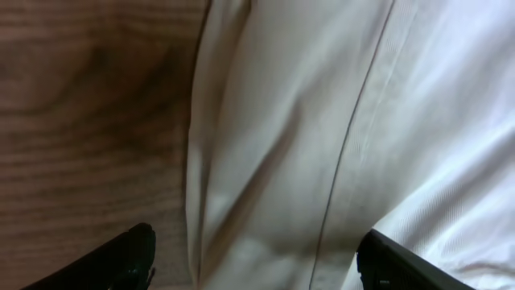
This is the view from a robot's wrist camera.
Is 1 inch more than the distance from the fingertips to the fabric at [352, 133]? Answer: No
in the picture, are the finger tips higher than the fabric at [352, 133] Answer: No
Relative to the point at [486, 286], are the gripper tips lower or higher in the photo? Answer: Higher
